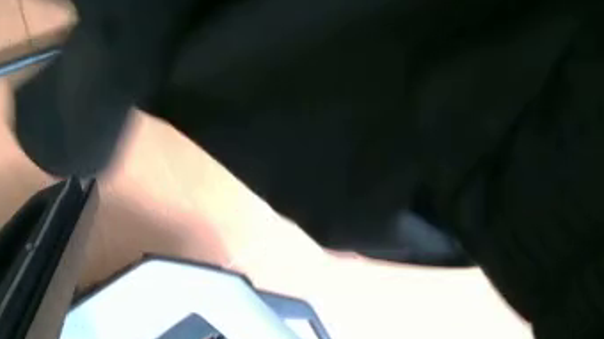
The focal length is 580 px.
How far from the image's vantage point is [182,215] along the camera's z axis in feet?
3.49

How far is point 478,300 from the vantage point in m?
1.39

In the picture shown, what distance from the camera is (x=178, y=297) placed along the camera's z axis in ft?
2.56

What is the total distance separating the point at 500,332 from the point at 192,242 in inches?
31.98

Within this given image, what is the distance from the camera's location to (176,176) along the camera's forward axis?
107.3 cm

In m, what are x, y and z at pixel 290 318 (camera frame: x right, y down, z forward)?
(-0.016, 0.239, 0.918)

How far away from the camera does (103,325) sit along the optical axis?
2.449 ft

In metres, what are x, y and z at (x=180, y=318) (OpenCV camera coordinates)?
(-0.166, 0.205, 0.780)

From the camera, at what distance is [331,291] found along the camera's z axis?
1186mm

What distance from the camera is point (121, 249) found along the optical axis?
100.1cm

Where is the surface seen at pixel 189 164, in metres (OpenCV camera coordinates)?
(-0.211, -0.011, 1.089)

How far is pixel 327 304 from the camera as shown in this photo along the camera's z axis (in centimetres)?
117.7

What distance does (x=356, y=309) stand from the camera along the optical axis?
3.971 feet
